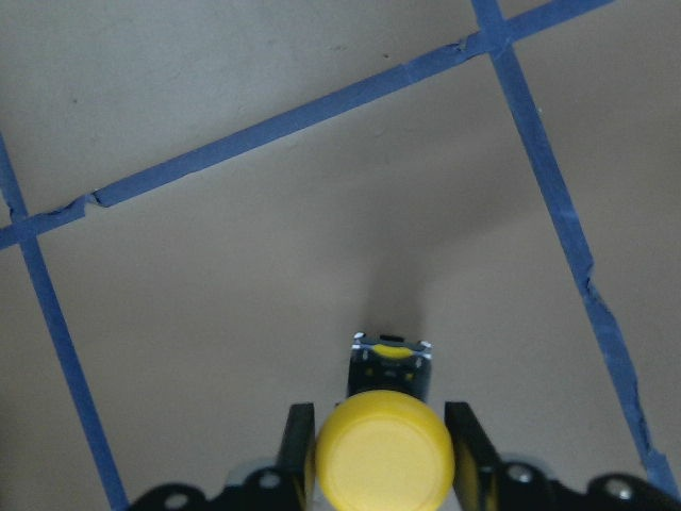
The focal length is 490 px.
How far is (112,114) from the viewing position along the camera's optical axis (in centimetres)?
23.6

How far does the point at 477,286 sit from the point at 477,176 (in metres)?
0.047

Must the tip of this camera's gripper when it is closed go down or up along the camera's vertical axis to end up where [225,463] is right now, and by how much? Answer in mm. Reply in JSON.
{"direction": "down", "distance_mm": 40}

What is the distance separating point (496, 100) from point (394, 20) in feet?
0.186

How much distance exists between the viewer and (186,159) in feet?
0.759

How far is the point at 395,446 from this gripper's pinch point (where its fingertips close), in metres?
0.018

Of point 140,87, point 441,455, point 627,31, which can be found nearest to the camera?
point 441,455

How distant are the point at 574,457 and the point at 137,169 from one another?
233 mm

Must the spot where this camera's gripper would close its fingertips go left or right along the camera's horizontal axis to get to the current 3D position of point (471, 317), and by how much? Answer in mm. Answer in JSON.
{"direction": "right", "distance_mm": 44}

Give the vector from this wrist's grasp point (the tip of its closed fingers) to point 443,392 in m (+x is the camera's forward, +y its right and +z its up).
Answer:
(0.056, 0.032, -0.002)

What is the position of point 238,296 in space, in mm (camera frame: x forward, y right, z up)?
(229, -48, -19)

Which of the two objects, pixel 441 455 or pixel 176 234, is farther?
pixel 176 234

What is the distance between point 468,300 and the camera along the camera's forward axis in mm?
214

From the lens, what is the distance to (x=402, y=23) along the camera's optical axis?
21.5 cm

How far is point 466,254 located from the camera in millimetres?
213

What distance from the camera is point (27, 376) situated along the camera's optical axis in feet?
0.808

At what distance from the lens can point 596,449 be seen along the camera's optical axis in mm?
207

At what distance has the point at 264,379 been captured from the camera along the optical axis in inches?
8.97

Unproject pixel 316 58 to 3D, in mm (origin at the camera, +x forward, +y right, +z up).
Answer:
(221, -12, 88)

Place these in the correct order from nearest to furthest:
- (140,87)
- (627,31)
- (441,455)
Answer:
1. (441,455)
2. (627,31)
3. (140,87)

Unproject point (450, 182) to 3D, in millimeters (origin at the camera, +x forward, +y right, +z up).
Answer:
(214, 47, 32)

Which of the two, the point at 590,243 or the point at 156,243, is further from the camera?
the point at 156,243

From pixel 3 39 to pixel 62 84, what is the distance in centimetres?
4.1

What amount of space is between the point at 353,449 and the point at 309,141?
135 millimetres

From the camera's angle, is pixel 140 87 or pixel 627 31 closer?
pixel 627 31

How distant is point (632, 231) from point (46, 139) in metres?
0.271

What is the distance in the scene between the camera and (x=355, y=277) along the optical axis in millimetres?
221
